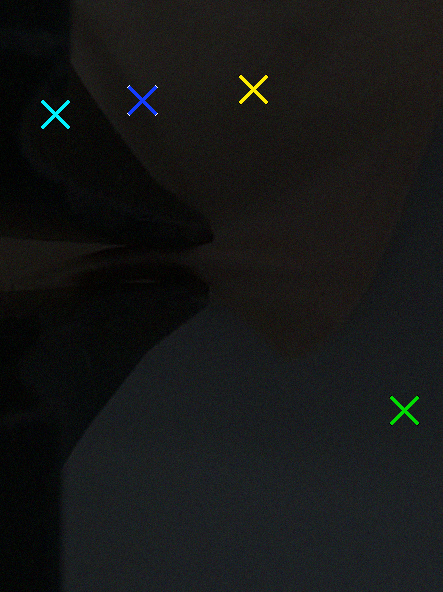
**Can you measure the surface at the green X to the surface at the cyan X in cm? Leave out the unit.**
10.7

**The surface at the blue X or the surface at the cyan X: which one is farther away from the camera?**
surface at the blue X

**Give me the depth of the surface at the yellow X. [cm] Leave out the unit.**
15.2

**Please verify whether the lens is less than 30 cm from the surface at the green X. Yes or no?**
Yes

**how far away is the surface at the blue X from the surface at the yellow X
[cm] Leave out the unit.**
2.4

